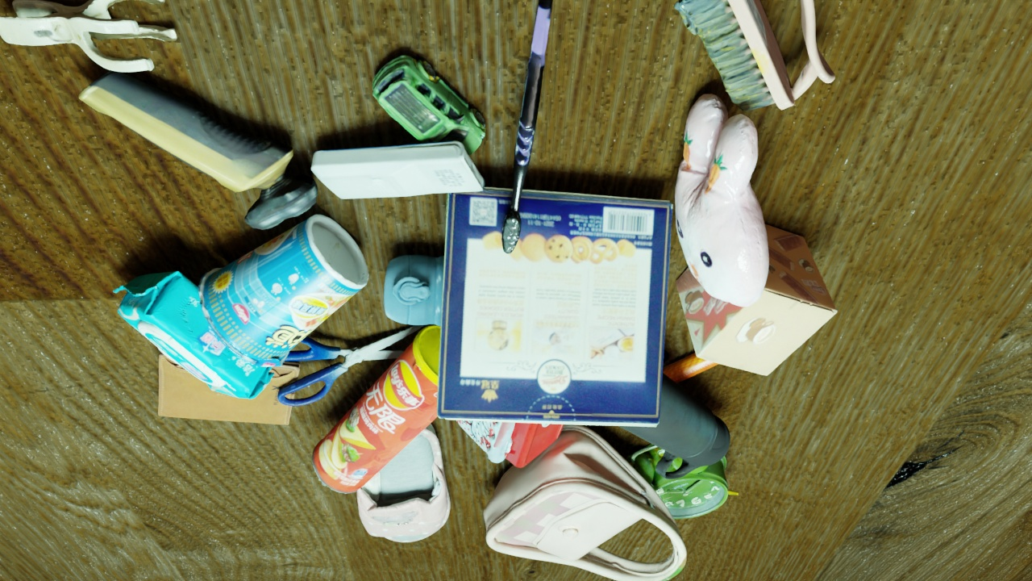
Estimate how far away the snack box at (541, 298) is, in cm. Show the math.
Edges: (555, 192), (555, 423)
Actual size across the view ≈ 18.6 cm
Apparent size = 423 - 192 = 231 px
Focal length ≈ 740 px
Depth = focal length · actual size / apparent size = 740 · 18.6 / 231 = 59.6 cm
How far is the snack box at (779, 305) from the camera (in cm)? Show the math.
Edges: (692, 346), (821, 275)
Actual size across the view ≈ 12.8 cm
Apparent size = √((821 - 692)² + (346 - 275)²) = 147 px
Depth = focal length · actual size / apparent size = 740 · 12.8 / 147 = 64.4 cm
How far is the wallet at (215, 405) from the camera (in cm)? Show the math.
Edges: (157, 365), (298, 375)
Actual size across the view ≈ 14.3 cm
Apparent size = √((298 - 157)² + (375 - 365)²) = 141 px
Depth = focal length · actual size / apparent size = 740 · 14.3 / 141 = 75.0 cm
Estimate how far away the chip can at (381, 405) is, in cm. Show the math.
Edges: (440, 332), (315, 470)
Actual size across the view ≈ 18.6 cm
Apparent size = √((440 - 315)² + (470 - 332)²) = 186 px
Depth = focal length · actual size / apparent size = 740 · 18.6 / 186 = 74.0 cm
